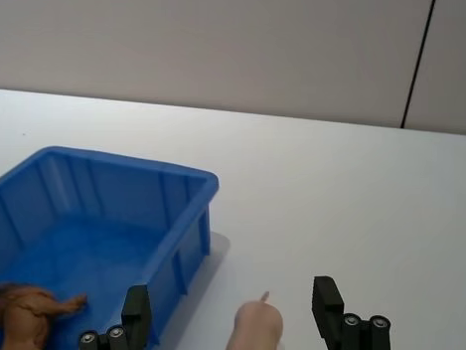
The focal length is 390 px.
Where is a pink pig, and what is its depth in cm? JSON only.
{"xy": [251, 339], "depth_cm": 22.1}
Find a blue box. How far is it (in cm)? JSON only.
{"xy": [191, 186], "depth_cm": 32.6}
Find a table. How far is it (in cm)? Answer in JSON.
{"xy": [380, 203], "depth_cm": 39.7}
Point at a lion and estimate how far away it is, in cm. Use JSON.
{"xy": [29, 331], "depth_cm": 24.9}
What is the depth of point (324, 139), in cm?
50.2
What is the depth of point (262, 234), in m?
0.367
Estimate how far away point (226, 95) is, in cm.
58.4
